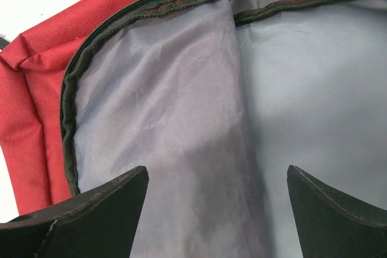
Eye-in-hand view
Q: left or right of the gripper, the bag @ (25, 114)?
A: Left, I think.
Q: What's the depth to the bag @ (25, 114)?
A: I'd estimate 0.238 meters.
